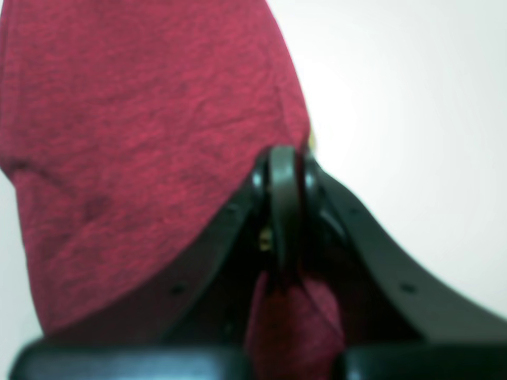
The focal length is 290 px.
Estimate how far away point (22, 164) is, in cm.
12.1
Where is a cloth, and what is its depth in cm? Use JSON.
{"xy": [146, 88], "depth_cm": 13.0}
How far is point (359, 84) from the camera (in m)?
0.122
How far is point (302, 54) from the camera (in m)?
0.126
